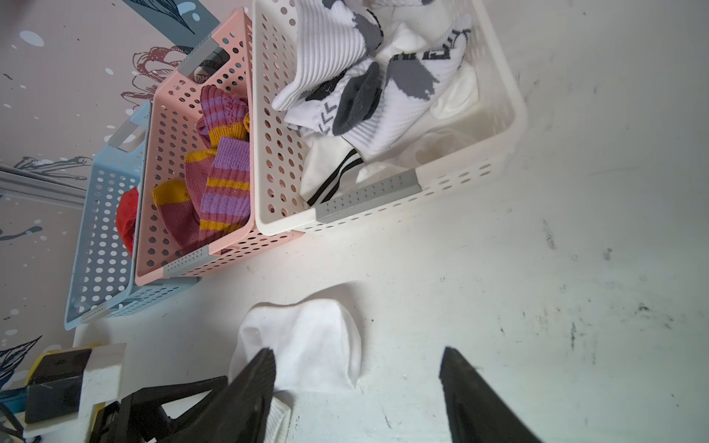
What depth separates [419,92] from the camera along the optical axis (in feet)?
0.653

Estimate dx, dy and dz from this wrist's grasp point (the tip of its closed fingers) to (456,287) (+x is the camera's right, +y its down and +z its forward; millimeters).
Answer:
(84, 3, 113)

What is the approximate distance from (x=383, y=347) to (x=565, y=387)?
130 mm

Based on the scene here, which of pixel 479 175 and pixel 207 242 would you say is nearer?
pixel 479 175

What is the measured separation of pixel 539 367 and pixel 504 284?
5.5 cm

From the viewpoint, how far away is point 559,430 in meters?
0.162

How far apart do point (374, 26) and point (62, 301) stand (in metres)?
0.886

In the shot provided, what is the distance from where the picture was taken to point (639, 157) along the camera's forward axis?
0.560 feet

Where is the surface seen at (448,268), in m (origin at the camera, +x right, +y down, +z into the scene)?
(0.080, 0.040, 0.214)

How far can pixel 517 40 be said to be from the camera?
225mm

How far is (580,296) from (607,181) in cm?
7.9

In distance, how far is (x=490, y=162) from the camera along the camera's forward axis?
176mm

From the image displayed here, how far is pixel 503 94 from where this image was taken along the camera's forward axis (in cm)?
15.1

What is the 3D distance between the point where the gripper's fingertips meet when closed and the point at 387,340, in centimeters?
14.4

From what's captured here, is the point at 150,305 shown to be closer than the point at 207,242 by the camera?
No

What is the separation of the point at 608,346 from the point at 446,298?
0.100m

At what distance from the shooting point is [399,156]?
0.816 feet

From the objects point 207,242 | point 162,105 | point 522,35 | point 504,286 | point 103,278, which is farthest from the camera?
point 103,278

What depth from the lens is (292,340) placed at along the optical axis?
0.273 meters

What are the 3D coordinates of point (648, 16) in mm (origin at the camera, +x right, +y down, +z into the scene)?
(218, -140, 184)

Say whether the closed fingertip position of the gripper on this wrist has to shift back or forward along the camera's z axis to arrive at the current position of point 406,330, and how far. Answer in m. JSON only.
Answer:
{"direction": "forward", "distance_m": 0.125}

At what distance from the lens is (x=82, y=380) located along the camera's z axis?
0.175m

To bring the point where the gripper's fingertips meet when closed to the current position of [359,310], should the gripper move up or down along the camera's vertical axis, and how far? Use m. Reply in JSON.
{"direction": "down", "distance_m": 0.033}

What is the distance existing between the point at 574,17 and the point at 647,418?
274mm

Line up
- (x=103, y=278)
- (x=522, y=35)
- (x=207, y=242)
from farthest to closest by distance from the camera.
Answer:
(x=103, y=278)
(x=207, y=242)
(x=522, y=35)

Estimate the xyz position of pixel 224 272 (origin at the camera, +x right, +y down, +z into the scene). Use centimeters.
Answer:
(-18.7, 7.1, 35.4)
